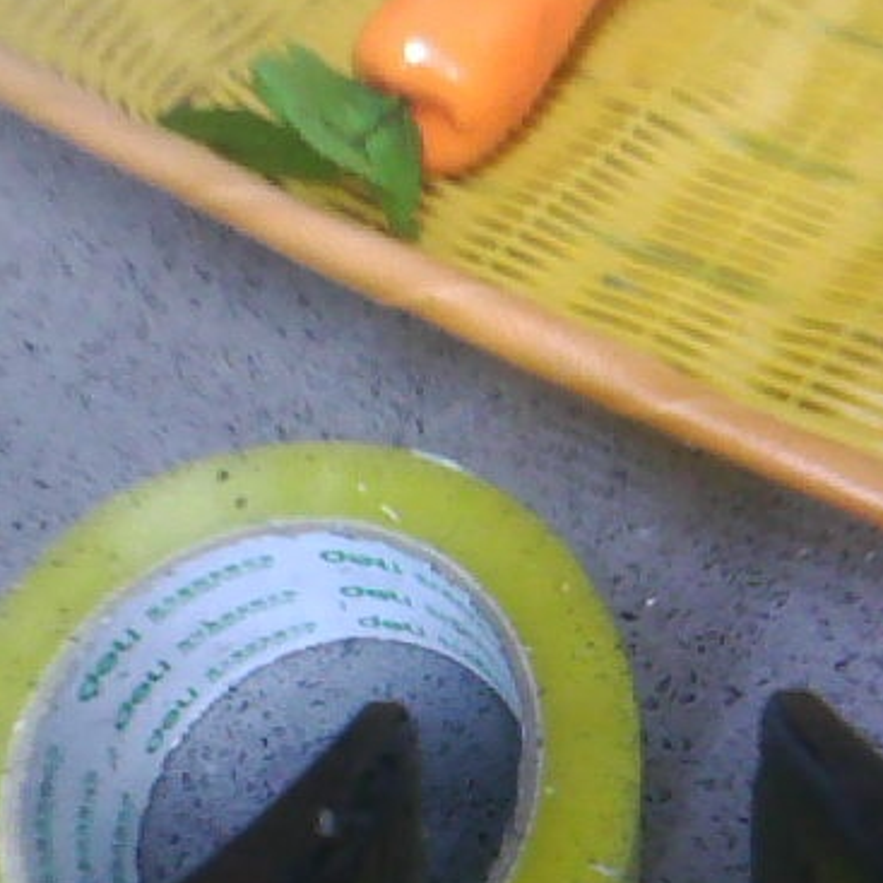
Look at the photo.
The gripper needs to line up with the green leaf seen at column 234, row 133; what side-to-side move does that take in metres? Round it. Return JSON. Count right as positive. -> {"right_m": -0.07}
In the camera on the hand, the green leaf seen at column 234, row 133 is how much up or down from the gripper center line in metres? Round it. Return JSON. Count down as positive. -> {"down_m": -0.06}
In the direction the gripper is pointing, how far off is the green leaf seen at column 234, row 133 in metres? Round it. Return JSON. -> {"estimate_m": 0.16}
